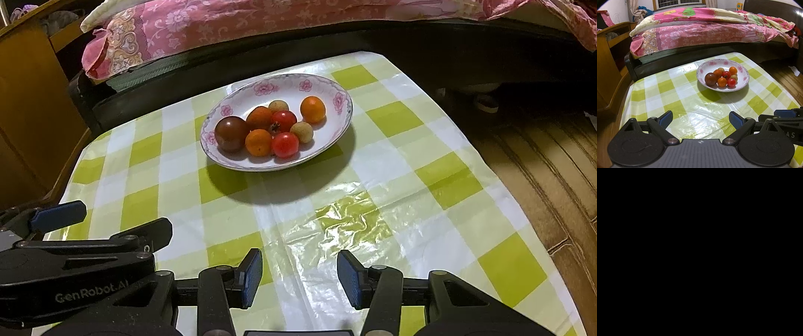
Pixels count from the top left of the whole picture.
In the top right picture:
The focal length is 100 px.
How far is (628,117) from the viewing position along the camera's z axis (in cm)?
21.1

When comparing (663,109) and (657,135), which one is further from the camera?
(663,109)

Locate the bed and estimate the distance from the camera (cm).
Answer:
[700, 32], 37.1 cm

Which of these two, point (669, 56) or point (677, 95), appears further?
point (669, 56)

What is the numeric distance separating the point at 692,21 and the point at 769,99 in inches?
17.85

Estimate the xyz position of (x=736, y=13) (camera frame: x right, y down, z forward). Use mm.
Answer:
(240, -511, 457)

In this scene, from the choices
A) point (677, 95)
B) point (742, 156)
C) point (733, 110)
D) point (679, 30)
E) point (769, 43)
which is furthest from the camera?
point (769, 43)

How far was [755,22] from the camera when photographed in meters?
0.482

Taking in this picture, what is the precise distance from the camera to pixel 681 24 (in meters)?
0.359

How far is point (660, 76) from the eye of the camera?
36.5 cm

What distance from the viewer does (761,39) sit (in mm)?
466

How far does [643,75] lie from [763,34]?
2.428ft

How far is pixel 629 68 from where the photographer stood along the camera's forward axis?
0.325m

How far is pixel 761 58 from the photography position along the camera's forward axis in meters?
0.579

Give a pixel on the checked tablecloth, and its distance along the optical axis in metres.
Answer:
(679,98), 0.288 metres

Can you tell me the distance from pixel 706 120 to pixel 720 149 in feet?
0.613

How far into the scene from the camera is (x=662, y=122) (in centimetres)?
9.9

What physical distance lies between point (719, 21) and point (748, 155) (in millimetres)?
524

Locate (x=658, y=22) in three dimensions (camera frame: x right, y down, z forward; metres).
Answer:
(-0.188, -0.303, 0.325)
